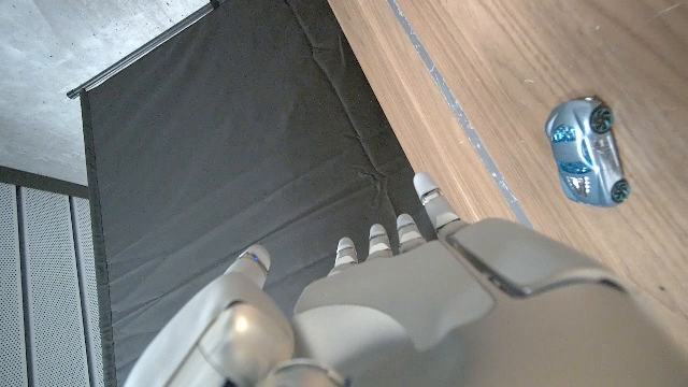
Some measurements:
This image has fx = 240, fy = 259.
**Question:** How long do you think the blue car is in mm? A rough figure will do. Number only.
**Answer:** 69

**Question:** Give the depth of the blue car relative to the camera. Answer in mm. A rough figure will do. Number only.
**Answer:** 162

